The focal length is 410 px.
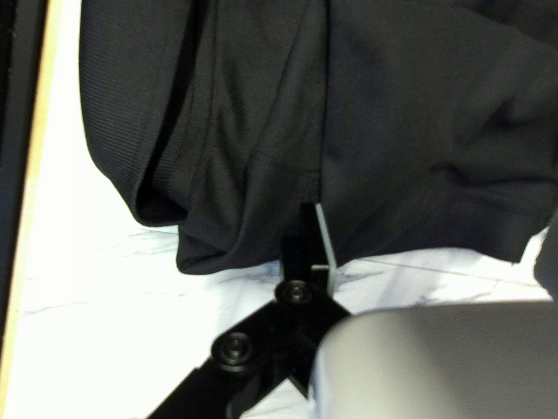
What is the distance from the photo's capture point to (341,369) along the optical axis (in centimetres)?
6.7

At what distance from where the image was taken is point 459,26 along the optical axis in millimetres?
169

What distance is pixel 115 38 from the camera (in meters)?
0.119

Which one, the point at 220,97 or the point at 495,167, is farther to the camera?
the point at 495,167

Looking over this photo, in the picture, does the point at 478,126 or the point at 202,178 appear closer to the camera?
the point at 202,178

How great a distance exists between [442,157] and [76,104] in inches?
6.18

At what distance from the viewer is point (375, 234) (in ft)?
0.659

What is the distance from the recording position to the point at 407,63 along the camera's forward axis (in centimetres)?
16.3

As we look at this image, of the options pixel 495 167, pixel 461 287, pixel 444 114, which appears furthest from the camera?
pixel 461 287

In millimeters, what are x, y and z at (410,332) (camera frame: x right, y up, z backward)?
(23, -22, -73)

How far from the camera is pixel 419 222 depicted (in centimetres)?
20.9

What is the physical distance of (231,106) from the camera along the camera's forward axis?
0.156 m

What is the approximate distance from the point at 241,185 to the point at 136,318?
110 millimetres

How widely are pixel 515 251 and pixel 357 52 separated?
0.144m

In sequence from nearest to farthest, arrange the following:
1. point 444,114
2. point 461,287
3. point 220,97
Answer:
point 220,97 < point 444,114 < point 461,287

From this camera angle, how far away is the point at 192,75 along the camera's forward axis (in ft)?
0.483

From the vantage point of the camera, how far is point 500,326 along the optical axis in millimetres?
74

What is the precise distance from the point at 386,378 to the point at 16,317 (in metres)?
0.196

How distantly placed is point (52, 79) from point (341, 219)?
128mm

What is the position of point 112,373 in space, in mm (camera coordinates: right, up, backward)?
(-96, -95, -234)

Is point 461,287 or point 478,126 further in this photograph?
point 461,287

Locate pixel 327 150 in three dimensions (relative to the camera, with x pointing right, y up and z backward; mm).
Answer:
(20, 24, -169)

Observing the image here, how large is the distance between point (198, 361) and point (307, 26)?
20.0 centimetres
